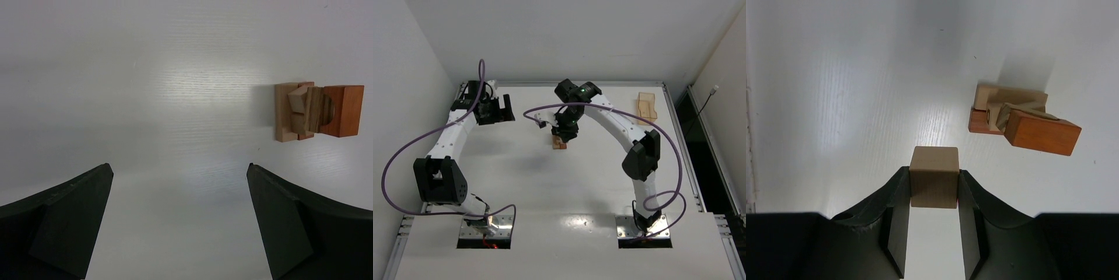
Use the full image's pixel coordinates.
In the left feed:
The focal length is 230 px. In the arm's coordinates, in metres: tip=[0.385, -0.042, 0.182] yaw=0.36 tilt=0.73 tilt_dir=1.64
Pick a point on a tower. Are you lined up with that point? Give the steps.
Tower: at (318, 111)
Where the gripper would land if lowered straight down: (151, 132)
Error right in the picture ≈ 0.210 m
Error up in the picture ≈ 0.028 m
Picture right, in the arm's axes = (cos(yaw), sin(yaw)) = (cos(0.36), sin(0.36)) = (0.936, 0.352)
Picture up, in the arm's axes = (-sin(yaw), cos(yaw)) = (-0.352, 0.936)
Move = error right × picture right + error up × picture up = 0.210 × (0.936, 0.352) + 0.028 × (-0.352, 0.936) = (0.187, 0.100) m
Target = tip + move = (0.385, -0.042) + (0.187, 0.100) = (0.572, 0.058) m
Length of the move = √(0.187² + 0.100²) = 0.212 m
Lined up (within 0.02 m)? 0.212 ≥ 0.02, so no
